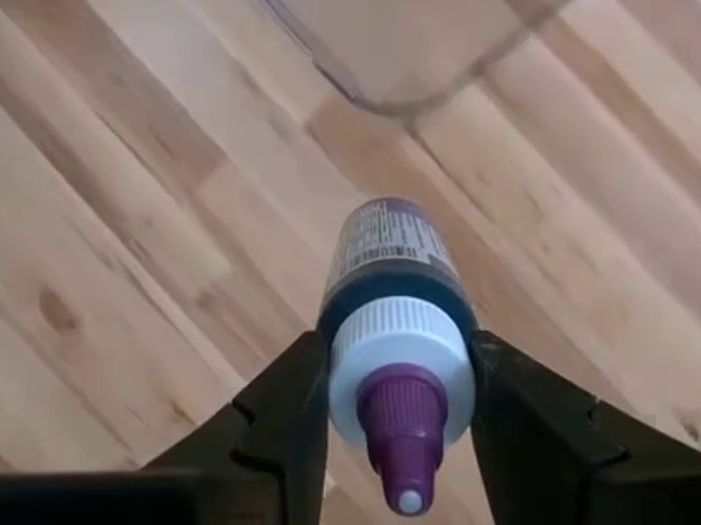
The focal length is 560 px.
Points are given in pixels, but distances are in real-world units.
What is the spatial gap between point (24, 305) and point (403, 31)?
29.6 centimetres

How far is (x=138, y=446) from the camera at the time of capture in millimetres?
360

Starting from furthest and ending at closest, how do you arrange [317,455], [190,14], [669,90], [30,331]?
[30,331]
[190,14]
[669,90]
[317,455]

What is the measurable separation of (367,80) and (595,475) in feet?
0.984

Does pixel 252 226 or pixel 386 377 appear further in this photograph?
pixel 252 226

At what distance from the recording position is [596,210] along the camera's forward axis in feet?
1.042

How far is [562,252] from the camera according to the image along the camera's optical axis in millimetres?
321

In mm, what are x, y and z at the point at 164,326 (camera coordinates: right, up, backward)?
(-117, -40, -352)

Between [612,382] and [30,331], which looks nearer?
[612,382]

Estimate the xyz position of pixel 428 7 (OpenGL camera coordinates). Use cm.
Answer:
(4.5, 14.8, -32.1)

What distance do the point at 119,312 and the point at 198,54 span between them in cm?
16.9

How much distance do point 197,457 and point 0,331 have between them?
1.222 feet

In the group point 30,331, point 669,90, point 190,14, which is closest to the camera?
point 669,90

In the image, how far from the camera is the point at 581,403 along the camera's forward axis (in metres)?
0.074

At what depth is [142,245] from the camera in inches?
13.81

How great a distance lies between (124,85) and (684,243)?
346mm

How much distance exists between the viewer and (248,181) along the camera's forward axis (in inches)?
13.39

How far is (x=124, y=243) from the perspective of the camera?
35.2 centimetres

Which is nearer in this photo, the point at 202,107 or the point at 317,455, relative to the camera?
the point at 317,455

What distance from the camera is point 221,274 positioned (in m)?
0.346

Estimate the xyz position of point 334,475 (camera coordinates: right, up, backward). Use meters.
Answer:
(-0.009, -0.132, -0.344)

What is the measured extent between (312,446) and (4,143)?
36.7cm

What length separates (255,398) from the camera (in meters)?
0.076
